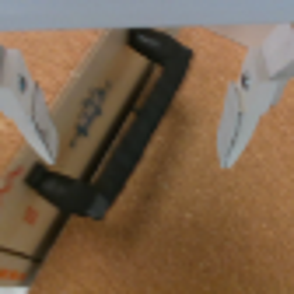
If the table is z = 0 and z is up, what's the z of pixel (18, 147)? About 22.2 cm.
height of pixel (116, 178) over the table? About 15.8 cm.
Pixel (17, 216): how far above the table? About 13.5 cm.
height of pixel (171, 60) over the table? About 16.2 cm.
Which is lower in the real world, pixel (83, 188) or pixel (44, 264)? Pixel (44, 264).
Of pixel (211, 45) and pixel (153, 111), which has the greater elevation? Pixel (153, 111).
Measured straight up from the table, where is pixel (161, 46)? About 16.3 cm.
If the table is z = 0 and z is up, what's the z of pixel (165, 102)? About 15.7 cm.
